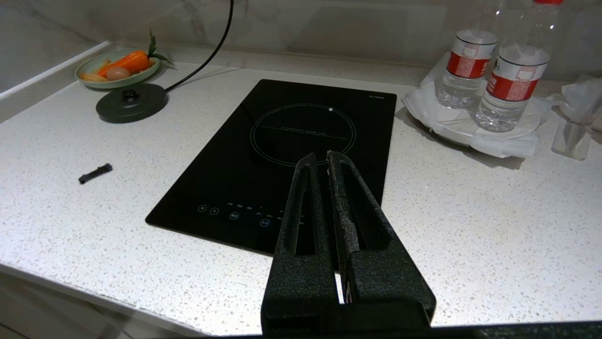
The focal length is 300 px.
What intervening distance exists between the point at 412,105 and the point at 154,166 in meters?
0.458

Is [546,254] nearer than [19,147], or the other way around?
[546,254]

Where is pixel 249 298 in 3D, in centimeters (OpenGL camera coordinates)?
(-5.8, -14.2, -33.9)

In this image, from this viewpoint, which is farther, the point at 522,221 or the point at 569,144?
the point at 569,144

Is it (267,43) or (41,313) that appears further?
(267,43)

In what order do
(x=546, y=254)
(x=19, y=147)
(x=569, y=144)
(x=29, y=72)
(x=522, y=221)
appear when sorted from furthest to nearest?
(x=29, y=72), (x=19, y=147), (x=569, y=144), (x=522, y=221), (x=546, y=254)

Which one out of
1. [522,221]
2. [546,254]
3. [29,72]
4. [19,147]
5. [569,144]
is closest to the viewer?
[546,254]

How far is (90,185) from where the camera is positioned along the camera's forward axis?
47.9 cm

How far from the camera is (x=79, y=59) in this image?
2.439ft

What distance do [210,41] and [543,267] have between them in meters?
0.782

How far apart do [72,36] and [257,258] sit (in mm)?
754

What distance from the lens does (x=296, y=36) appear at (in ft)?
2.257

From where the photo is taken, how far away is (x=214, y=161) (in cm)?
50.3

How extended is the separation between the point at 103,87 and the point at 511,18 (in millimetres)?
805

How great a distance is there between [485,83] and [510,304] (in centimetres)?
36.8

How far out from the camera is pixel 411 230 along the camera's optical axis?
39.6 cm

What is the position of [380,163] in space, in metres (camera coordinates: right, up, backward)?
(0.125, 0.012, -0.484)

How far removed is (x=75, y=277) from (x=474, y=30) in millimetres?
663

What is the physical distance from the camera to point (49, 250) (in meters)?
0.396

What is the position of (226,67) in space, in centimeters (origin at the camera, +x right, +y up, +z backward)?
(-18.7, 25.9, -76.0)

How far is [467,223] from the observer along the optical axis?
1.314 feet

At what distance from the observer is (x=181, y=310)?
0.332 m

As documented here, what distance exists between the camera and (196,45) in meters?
0.774
